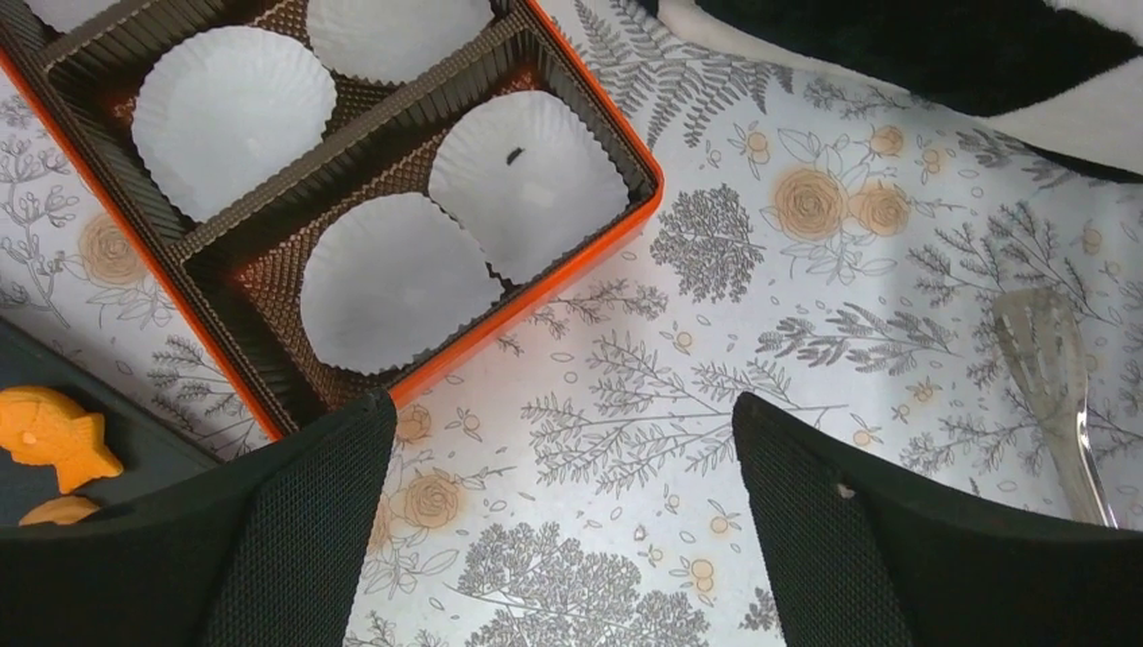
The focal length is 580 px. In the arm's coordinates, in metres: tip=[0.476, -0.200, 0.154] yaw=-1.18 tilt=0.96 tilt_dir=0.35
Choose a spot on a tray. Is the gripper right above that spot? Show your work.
Tray: at (165, 458)
Going straight down, the gripper lands at: (553, 390)
Offset right in the image ≈ -0.193 m
Offset up in the image ≈ -0.034 m
Image right, in the arm's axes = (cos(yaw), sin(yaw)) = (cos(-1.18), sin(-1.18)) = (0.381, -0.925)
Image up, in the arm's axes = (-sin(yaw), cos(yaw)) = (0.925, 0.381)
Move = offset right * image right + offset up * image up = -0.193 * (0.381, -0.925) + (-0.034) * (0.925, 0.381) = (-0.105, 0.166) m
Goal = tip + move = (0.476, -0.200) + (-0.105, 0.166) = (0.371, -0.034) m
Length of the move = sqrt((-0.105)^2 + 0.166^2) = 0.196 m
Lined up (within 0.02 m)? 0.196 >= 0.02, so no
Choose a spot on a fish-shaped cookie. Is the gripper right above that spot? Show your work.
Fish-shaped cookie: at (49, 432)
Going straight down, the gripper lands at: (553, 390)
Offset right in the image ≈ -0.235 m
Offset up in the image ≈ -0.020 m
Image right, in the arm's axes = (cos(yaw), sin(yaw)) = (cos(-1.18), sin(-1.18)) = (0.381, -0.925)
Image up, in the arm's axes = (-sin(yaw), cos(yaw)) = (0.925, 0.381)
Move = offset right * image right + offset up * image up = -0.235 * (0.381, -0.925) + (-0.020) * (0.925, 0.381) = (-0.108, 0.210) m
Goal = tip + move = (0.476, -0.200) + (-0.108, 0.210) = (0.368, 0.010) m
Length of the move = sqrt((-0.108)^2 + 0.210^2) = 0.236 m
Lined up (within 0.02 m)? 0.236 >= 0.02, so no
